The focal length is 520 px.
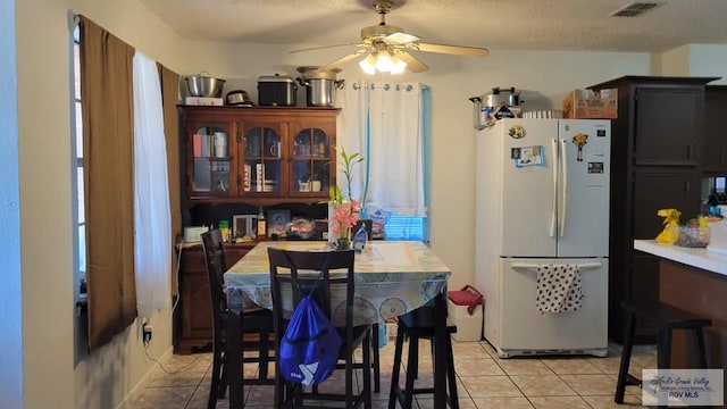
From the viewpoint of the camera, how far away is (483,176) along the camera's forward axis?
4.36 meters

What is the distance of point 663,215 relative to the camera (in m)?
3.06

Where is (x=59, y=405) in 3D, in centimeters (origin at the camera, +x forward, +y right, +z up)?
(227, -133, -88)

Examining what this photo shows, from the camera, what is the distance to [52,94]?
2.21m

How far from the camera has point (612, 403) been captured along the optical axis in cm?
314

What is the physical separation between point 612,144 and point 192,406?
12.1 ft

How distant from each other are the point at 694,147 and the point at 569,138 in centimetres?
113

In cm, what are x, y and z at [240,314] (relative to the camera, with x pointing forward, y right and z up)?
(248, -59, -52)

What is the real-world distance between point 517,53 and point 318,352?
343 cm

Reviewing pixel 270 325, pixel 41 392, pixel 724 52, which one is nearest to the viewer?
pixel 41 392

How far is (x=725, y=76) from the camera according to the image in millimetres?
4449

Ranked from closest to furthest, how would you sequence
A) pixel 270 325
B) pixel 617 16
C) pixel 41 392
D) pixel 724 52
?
pixel 41 392 → pixel 270 325 → pixel 617 16 → pixel 724 52

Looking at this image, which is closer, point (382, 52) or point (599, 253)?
point (382, 52)

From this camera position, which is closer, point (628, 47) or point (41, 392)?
point (41, 392)

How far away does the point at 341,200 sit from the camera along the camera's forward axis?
278 centimetres

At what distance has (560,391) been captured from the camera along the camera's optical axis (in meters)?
3.35

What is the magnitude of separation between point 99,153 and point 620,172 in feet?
12.3

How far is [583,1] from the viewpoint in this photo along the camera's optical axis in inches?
130

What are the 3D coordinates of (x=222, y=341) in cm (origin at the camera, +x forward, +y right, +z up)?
(293, -80, -77)

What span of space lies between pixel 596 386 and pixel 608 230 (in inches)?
47.1

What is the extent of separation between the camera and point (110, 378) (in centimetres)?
283

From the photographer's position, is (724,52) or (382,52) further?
(724,52)

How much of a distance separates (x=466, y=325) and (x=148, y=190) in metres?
2.67
